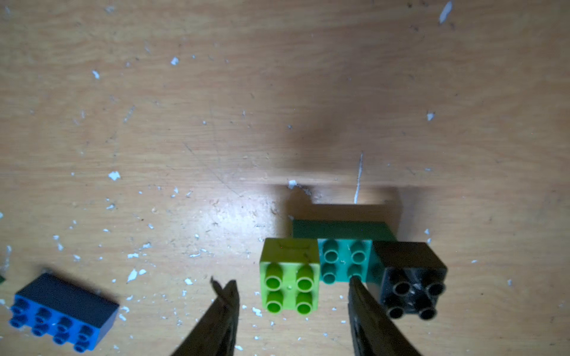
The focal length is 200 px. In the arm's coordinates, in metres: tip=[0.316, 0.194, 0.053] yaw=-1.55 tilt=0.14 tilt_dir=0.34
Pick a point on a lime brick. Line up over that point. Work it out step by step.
Lime brick: at (289, 277)
Spot straight below the gripper: (290, 285)
Gap right in the picture ≈ 0.000 m
Gap up in the picture ≈ 0.004 m
Picture right, in the arm's axes = (cos(yaw), sin(yaw)) = (cos(-1.55), sin(-1.55)) = (0.021, -1.000)
Picture up, in the arm's axes = (-sin(yaw), cos(yaw)) = (1.000, 0.021)
Move = gap right × picture right + gap up × picture up = 0.000 × (0.021, -1.000) + 0.004 × (1.000, 0.021) = (0.004, 0.000) m
Target = tip + move = (0.316, 0.194) + (0.004, 0.000) = (0.320, 0.194) m
Distance to move = √(0.004² + 0.000²) = 0.004 m
Already lined up (within 0.02 m)? 0.004 < 0.02, so yes
